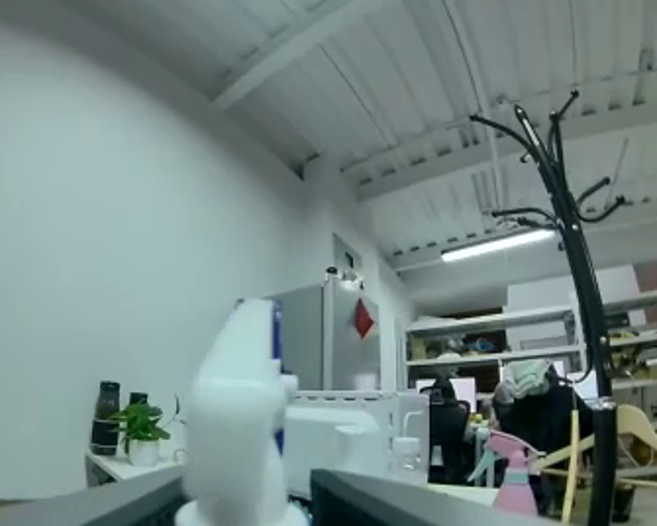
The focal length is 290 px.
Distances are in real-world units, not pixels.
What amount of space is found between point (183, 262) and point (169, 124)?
0.77 metres

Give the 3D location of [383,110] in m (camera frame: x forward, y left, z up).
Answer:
(2.132, -0.415, 1.095)

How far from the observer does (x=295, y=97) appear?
1.98 metres

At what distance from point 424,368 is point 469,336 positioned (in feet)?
2.28

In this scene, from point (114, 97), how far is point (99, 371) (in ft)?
4.12

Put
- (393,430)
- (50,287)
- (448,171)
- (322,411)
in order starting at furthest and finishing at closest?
(448,171)
(50,287)
(322,411)
(393,430)

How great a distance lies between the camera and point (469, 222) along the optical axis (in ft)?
11.10

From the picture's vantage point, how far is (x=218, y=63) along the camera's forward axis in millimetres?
1670

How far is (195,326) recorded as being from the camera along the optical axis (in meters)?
1.19

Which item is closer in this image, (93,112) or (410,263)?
(93,112)

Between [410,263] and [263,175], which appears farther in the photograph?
[410,263]

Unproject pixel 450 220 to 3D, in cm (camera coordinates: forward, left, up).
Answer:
(336.1, -135.6, 49.1)

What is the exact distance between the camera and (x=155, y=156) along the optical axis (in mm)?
1256

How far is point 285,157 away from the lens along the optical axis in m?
2.33

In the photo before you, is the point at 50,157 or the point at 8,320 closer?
the point at 8,320

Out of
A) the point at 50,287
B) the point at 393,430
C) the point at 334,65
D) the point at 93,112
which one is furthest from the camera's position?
the point at 334,65

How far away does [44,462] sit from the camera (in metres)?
0.50

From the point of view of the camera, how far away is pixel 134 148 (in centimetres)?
116.3

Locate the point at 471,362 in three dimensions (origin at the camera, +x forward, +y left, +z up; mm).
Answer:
(2986, -1558, -986)

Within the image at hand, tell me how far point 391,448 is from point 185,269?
1.12 meters

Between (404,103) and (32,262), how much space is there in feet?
7.59

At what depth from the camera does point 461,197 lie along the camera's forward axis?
298.8 centimetres

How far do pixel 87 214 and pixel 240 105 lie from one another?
4.729 ft
